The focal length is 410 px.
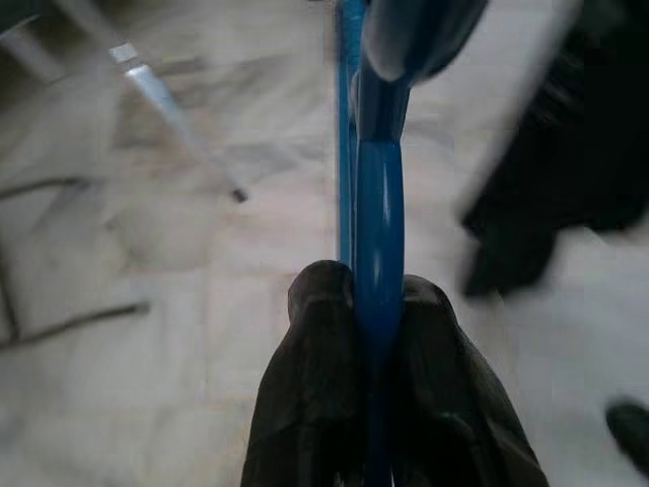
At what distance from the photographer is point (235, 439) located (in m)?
0.768

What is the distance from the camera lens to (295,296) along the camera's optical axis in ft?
0.282

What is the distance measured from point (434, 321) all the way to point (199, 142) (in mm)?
913

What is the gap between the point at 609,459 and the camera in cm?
62.3

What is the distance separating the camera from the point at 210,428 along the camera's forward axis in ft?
2.567

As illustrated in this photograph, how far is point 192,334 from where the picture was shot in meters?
0.857

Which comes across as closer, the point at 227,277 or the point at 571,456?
the point at 571,456

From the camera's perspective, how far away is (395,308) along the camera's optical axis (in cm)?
7.2

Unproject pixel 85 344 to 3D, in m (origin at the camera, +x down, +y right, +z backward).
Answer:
(0.219, -0.527, -0.898)

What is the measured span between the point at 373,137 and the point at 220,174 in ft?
2.955

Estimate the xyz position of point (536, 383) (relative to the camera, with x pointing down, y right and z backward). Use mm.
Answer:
(240, 368, -707)

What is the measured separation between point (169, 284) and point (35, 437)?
404 millimetres

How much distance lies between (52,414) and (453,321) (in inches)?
40.94

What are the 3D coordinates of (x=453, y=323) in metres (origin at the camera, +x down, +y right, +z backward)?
(0.014, 0.023, -0.072)

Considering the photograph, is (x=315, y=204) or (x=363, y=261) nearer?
(x=363, y=261)

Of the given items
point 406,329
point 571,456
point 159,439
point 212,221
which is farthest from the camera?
point 212,221

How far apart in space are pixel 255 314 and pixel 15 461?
0.570 m

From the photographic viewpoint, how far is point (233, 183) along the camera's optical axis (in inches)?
37.15

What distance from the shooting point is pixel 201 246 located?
3.066 ft

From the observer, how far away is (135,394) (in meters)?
0.834

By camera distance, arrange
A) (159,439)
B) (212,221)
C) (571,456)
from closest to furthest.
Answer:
(571,456) < (159,439) < (212,221)

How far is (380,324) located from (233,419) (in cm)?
79.9

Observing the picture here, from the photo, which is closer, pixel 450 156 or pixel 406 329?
pixel 406 329
